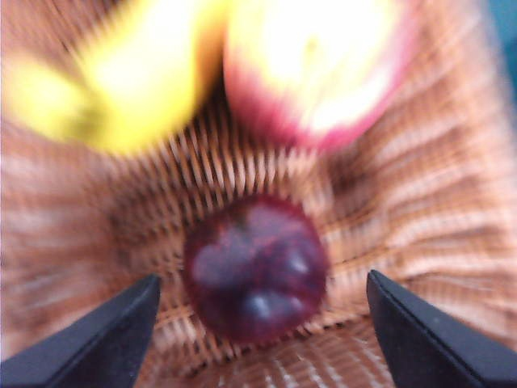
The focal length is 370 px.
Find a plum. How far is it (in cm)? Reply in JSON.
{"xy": [255, 270], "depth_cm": 13.2}
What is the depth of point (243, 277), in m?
0.132
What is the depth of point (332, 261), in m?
0.195
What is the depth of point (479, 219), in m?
0.149
